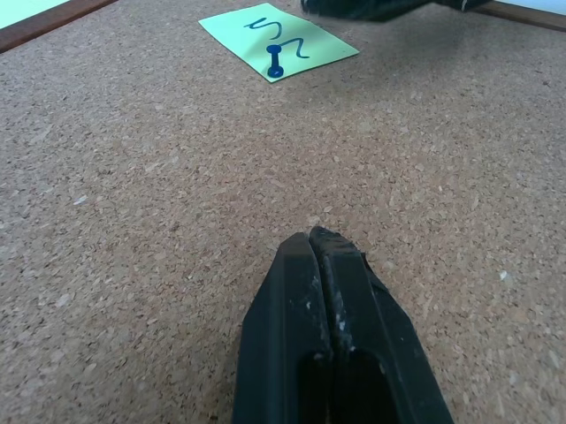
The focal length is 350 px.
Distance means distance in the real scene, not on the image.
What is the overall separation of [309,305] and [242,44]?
0.524 ft

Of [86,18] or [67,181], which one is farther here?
[86,18]

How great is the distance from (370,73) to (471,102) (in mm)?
47

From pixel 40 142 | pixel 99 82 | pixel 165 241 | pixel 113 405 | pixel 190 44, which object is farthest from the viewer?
pixel 190 44

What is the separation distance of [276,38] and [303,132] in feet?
0.258

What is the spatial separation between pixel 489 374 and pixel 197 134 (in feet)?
0.401

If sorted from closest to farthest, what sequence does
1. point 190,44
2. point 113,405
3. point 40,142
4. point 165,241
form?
point 113,405 → point 165,241 → point 40,142 → point 190,44

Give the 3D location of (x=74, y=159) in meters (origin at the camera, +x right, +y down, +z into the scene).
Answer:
(-0.077, -0.021, 0.128)

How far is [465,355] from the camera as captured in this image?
3.49 inches

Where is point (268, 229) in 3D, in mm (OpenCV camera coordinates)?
(-5, 4, 111)

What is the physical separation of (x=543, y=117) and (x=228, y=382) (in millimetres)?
165

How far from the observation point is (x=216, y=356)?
0.287ft

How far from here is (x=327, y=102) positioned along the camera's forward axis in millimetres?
153

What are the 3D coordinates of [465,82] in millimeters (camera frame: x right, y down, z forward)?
(87, -63, 165)

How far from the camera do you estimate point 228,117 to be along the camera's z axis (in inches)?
5.68

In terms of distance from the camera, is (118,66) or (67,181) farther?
(118,66)

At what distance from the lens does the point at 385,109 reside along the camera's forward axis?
0.493ft

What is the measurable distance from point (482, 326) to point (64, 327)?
11.1 centimetres

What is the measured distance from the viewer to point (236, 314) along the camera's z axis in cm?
9.4

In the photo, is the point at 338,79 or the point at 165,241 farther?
the point at 338,79

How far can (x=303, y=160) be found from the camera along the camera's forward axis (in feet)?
0.428

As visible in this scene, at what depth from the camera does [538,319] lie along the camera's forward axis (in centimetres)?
9.5

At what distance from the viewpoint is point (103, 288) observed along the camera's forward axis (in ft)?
0.321
